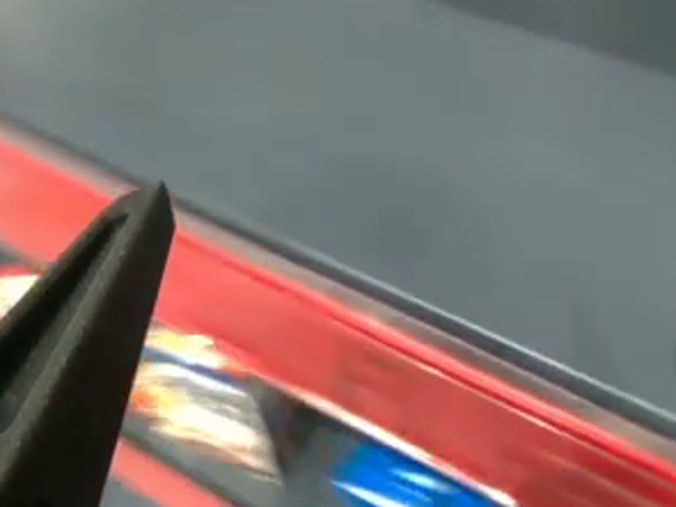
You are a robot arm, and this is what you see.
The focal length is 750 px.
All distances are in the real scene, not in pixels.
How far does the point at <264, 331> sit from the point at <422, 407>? 65 mm
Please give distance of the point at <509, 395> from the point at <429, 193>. 78 mm
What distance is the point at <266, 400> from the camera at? 534 mm
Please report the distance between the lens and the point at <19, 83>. 315 mm
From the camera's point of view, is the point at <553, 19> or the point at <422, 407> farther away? the point at <553, 19>
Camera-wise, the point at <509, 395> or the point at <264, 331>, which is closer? the point at <509, 395>
